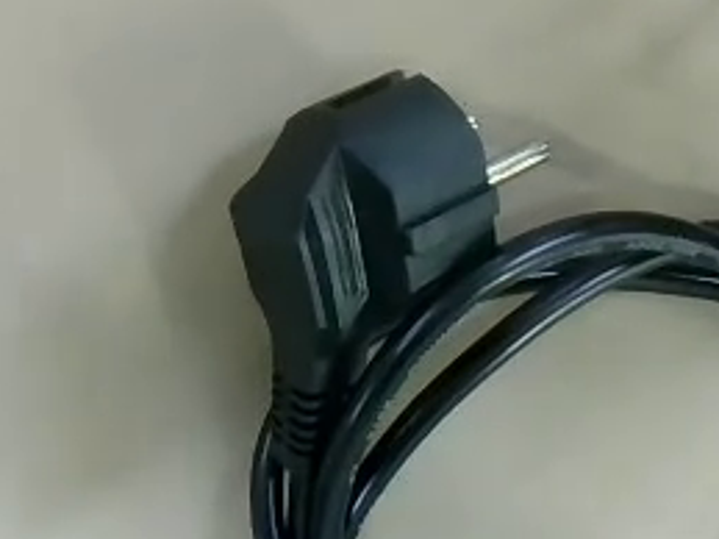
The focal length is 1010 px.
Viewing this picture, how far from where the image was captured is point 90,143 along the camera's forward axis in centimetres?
17.7

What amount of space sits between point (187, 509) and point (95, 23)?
0.096 metres

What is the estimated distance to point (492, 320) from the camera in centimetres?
19.7

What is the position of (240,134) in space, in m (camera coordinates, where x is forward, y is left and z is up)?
(0.183, 0.021, 0.025)

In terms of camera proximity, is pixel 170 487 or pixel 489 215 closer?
pixel 489 215

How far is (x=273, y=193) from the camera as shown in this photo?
160mm

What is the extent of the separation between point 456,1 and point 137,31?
60mm

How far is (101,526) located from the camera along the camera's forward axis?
19.1cm

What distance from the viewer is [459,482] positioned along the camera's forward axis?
207mm

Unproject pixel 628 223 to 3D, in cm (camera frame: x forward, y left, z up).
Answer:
(18.1, -4.9, 0.9)

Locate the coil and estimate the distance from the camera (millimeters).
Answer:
(642,515), 220 millimeters

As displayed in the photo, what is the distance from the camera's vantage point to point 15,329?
0.180 meters

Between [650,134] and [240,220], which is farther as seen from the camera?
[650,134]

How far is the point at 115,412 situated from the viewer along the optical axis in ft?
0.614

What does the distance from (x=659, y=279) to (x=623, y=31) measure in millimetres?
50

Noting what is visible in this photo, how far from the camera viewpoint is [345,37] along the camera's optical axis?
18.4 cm

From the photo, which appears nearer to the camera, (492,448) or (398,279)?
(398,279)
